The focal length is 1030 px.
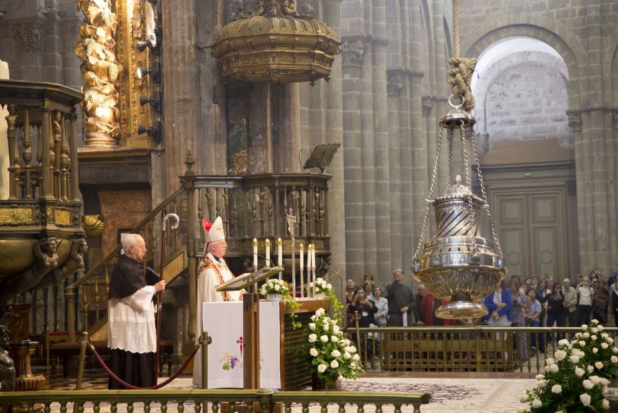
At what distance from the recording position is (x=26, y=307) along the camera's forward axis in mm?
12469

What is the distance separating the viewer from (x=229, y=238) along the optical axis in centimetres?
1307

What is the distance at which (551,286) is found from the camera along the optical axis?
21047mm

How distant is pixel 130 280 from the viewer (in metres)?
9.49

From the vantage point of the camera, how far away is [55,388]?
11.6m

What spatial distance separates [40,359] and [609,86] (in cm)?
1814

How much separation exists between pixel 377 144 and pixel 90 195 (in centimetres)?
754

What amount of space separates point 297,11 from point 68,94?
21.6ft

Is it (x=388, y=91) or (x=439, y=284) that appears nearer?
(x=439, y=284)

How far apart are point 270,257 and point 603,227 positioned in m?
16.0

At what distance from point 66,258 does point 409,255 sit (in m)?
16.0

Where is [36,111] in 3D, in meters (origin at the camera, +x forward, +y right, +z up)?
(8.58, -2.27, 0.80)

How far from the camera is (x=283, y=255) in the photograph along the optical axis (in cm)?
1272

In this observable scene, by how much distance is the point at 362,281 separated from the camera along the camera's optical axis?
66.9 feet

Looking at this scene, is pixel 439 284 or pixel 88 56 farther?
pixel 88 56

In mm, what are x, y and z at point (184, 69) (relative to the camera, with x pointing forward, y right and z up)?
(14078, -1713, 1882)

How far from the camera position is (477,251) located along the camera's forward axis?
736 cm

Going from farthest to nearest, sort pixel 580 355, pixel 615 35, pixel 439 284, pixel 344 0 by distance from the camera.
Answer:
pixel 615 35 → pixel 344 0 → pixel 439 284 → pixel 580 355

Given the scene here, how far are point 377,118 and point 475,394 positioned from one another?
11.2 m

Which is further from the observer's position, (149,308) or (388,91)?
(388,91)

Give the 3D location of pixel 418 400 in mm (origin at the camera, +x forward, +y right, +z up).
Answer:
(6250, 667, -1180)

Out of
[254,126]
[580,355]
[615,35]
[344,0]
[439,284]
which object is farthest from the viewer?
[615,35]

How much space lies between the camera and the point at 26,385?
9211 mm
